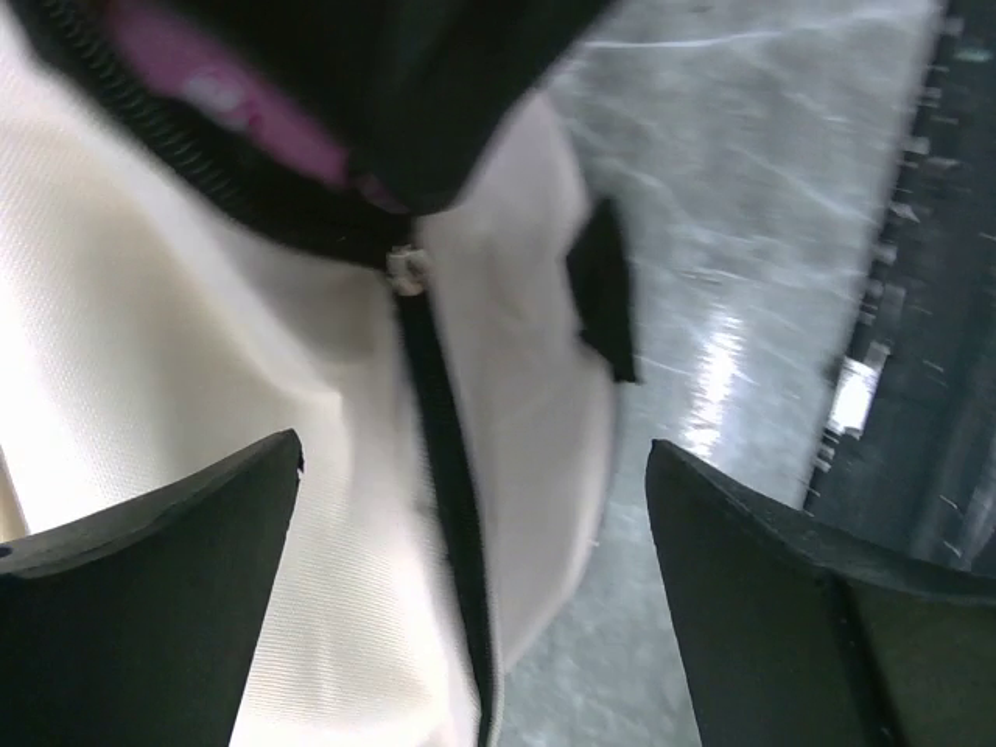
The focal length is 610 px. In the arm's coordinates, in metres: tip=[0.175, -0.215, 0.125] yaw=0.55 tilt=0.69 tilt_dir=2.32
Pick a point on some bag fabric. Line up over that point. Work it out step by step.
Bag fabric: at (167, 338)
Where the gripper would land: (518, 379)
Gap right in the picture ≈ -0.081 m
Gap up in the picture ≈ 0.024 m
Picture right, in the arm's axes = (cos(yaw), sin(yaw)) = (cos(0.55), sin(0.55)) = (0.853, 0.523)
Picture up, in the arm's axes = (-sin(yaw), cos(yaw)) = (-0.523, 0.853)
Move = gap right × picture right + gap up × picture up = -0.081 × (0.853, 0.523) + 0.024 × (-0.523, 0.853) = (-0.082, -0.022) m
Goal = tip + move = (0.175, -0.215) + (-0.082, -0.022) = (0.093, -0.237) m
Distance to move = √((-0.082)² + (-0.022)²) = 0.085 m
Already lined up (within 0.02 m)? 0.085 ≥ 0.02, so no
